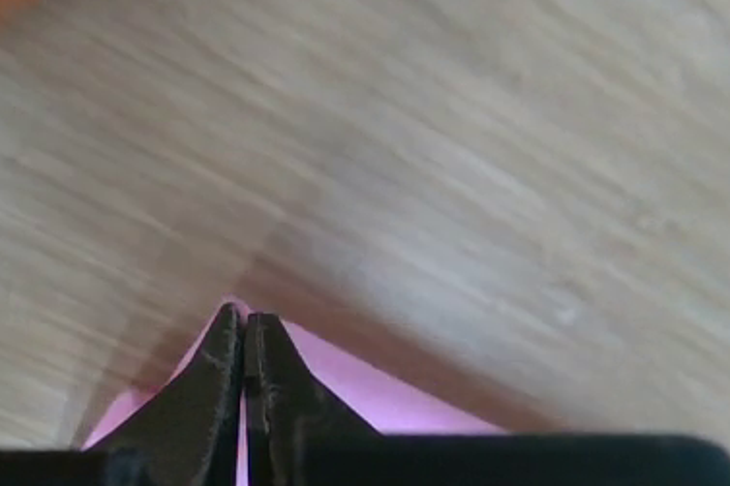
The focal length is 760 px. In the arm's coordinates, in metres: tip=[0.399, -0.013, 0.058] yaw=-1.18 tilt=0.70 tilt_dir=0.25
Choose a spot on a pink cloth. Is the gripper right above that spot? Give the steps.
Pink cloth: pixel (419, 403)
Going straight down, the gripper lands at: (227, 274)
Gap right in the image ≈ 0.053 m
Gap up in the image ≈ -0.038 m
Image right, in the arm's axes = (cos(yaw), sin(yaw)) = (cos(-1.18), sin(-1.18)) = (0.381, -0.925)
Image up, in the arm's axes = (-sin(yaw), cos(yaw)) = (0.925, 0.381)
Move = gap right × image right + gap up × image up = 0.053 × (0.381, -0.925) + (-0.038) × (0.925, 0.381) = (-0.015, -0.064) m
New position = tip + move = (0.399, -0.013) + (-0.015, -0.064) = (0.384, -0.077) m
Distance to move = √((-0.015)² + (-0.064)²) = 0.066 m
Lined up (within 0.02 m)? 0.066 ≥ 0.02, so no
